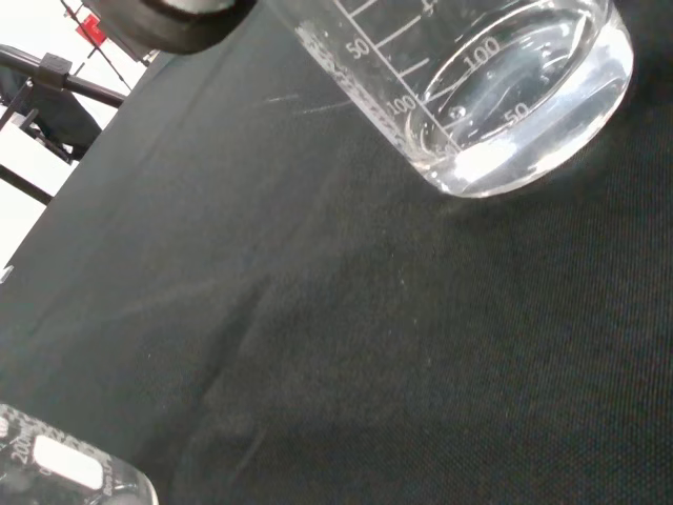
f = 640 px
Estimate the camera's range to pixel (534, 249). Measure in meters.

~0.149 m

Taking depth into account, what's the distance between pixel (425, 424) and pixel (154, 170) (meters)?

~0.349 m

Let me know whether pixel (318, 46) is farther from the camera than 0.2 m. Reply YES or NO.

NO

Depth check: is pixel (154, 170) in front of pixel (425, 424) from the camera's point of view? Reply YES or NO.

NO

Does pixel (142, 352) fall at a range of less than 0.4 m from the camera? Reply YES or NO.

YES

Camera distance of pixel (430, 60) (meters)?

~0.146 m

What's the camera's distance to pixel (41, 476) (meters)?

~0.157 m

